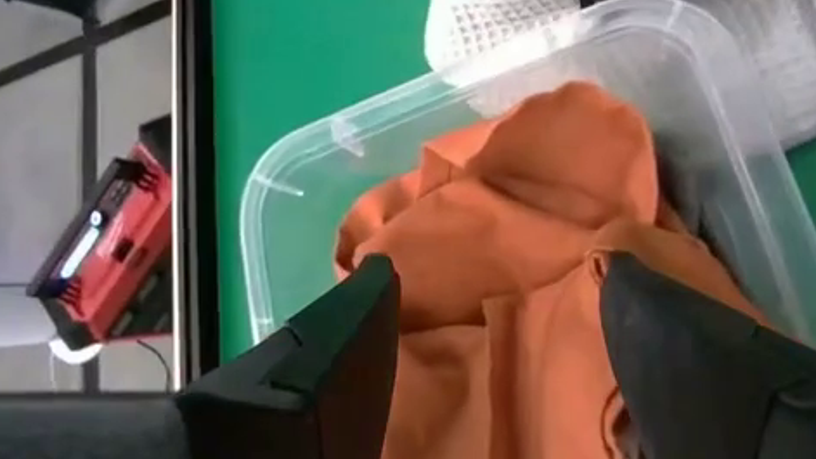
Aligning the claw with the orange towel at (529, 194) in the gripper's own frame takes 22 mm right and 23 mm down.
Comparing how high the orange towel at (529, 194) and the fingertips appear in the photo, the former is higher.
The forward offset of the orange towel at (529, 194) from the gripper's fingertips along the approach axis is 108 mm.
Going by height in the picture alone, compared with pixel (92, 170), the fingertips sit lower.
